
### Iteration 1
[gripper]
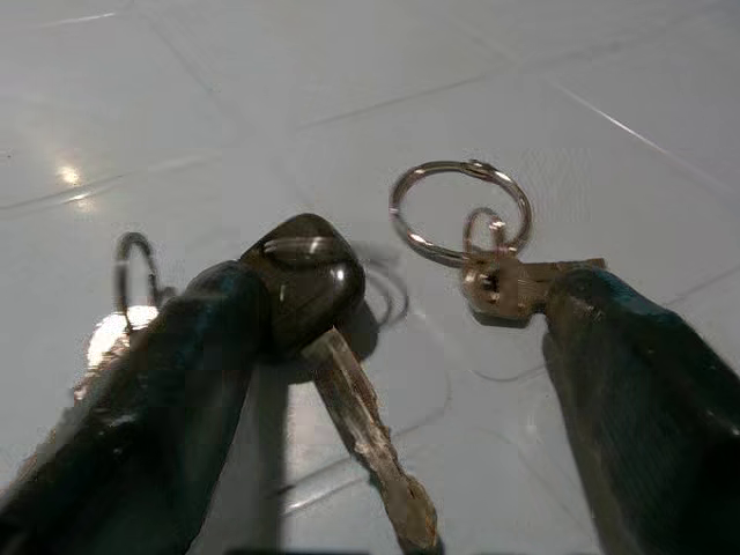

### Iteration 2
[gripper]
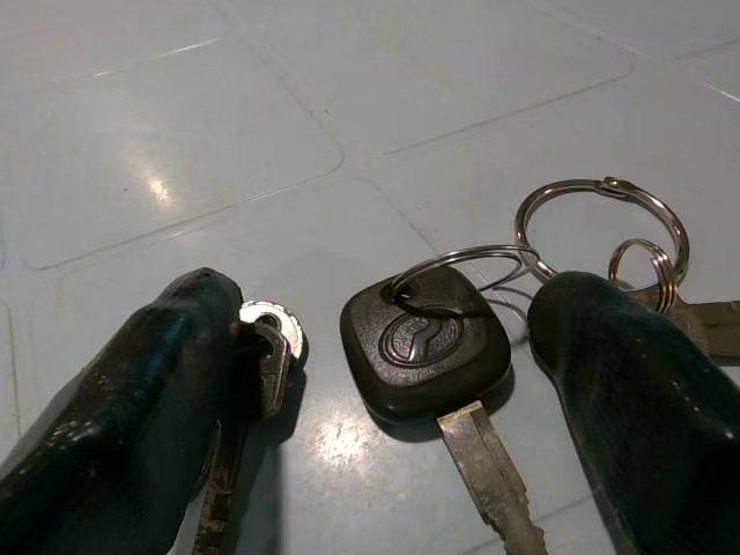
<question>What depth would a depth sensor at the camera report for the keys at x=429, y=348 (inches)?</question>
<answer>3.7</answer>
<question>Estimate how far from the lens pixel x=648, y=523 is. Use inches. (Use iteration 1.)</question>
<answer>2.6</answer>
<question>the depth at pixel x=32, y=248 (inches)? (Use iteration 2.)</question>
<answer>5.3</answer>
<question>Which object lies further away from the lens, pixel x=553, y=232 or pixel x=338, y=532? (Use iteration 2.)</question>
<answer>pixel x=553, y=232</answer>
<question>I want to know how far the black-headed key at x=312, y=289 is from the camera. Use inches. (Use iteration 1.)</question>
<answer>4.0</answer>
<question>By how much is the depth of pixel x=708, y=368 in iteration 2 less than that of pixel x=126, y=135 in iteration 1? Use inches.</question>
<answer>3.6</answer>
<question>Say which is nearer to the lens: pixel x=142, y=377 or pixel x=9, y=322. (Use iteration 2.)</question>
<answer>pixel x=142, y=377</answer>
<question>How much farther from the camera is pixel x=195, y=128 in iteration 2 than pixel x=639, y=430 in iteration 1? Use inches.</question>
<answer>3.8</answer>
